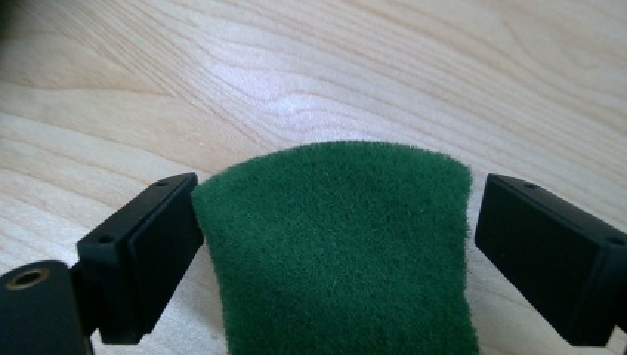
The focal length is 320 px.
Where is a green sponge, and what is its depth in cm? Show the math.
Position in the image: (331, 218)
Edges: (210, 248), (463, 248)
Size in pixels = 463 - 210 = 253 px
Physical size ≈ 6.4 cm
Depth = focal length * physical size / size in pixels = 320 * 6.4 / 253 = 8.1 cm
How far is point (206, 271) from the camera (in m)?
0.107
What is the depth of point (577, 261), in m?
0.063
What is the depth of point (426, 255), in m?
0.081
